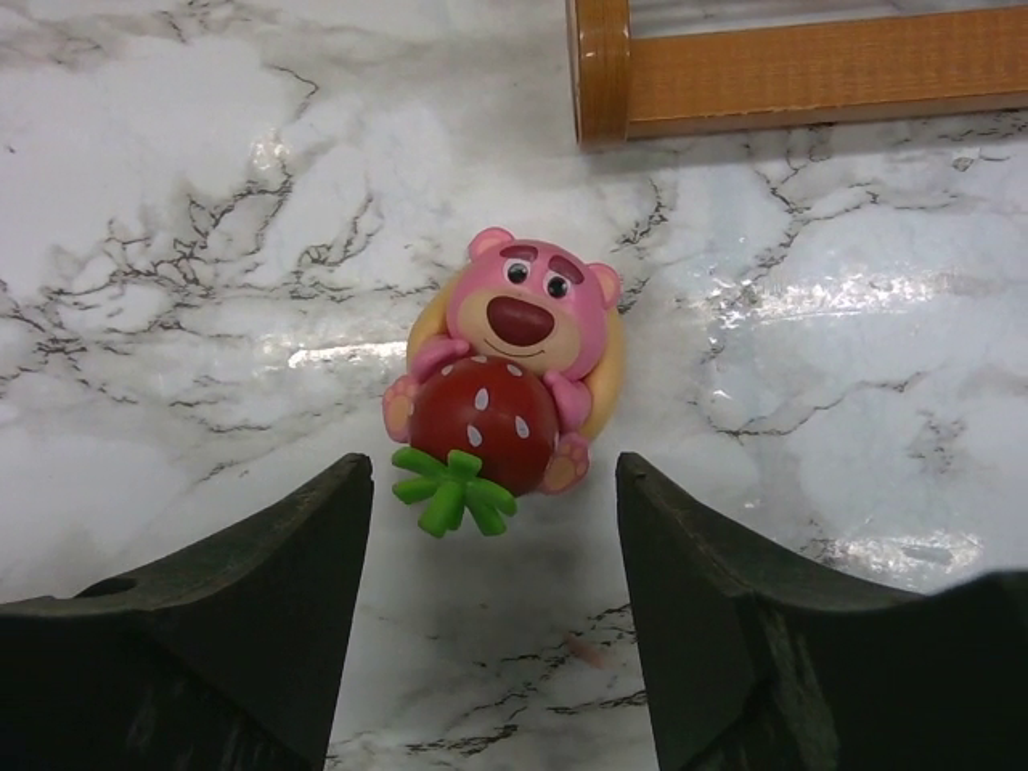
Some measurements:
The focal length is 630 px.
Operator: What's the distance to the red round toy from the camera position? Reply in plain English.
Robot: The range from the camera to the red round toy is 117 mm.
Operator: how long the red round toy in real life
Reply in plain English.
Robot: The estimate for the length of the red round toy is 29 mm.
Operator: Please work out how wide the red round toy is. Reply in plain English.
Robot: To fit around the red round toy, the fingers should spread 20 mm.
